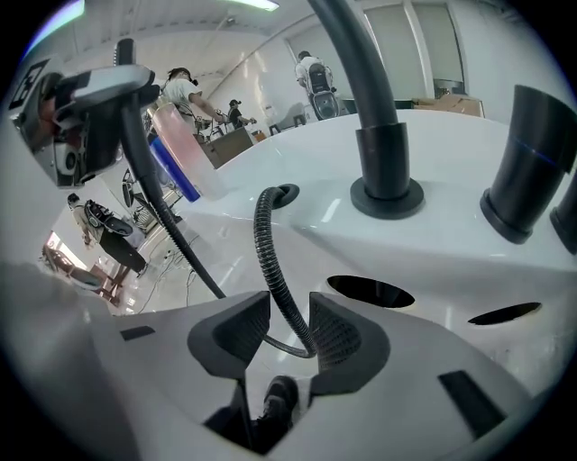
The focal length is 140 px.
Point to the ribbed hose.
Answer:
[270, 262]

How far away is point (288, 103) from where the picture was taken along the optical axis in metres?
2.803

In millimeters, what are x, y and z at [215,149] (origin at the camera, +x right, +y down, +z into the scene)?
(-702, -739, 1124)

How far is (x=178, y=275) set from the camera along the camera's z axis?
1.105 m

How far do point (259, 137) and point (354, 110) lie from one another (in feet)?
10.054

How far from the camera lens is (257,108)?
126.54 inches

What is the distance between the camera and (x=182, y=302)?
2.803ft

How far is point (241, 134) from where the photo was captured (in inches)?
50.24

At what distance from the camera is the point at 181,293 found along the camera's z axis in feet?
3.037

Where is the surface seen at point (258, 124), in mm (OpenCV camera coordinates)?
(-951, -3121, 3610)

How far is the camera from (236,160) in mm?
672

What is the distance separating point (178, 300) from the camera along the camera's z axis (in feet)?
2.908
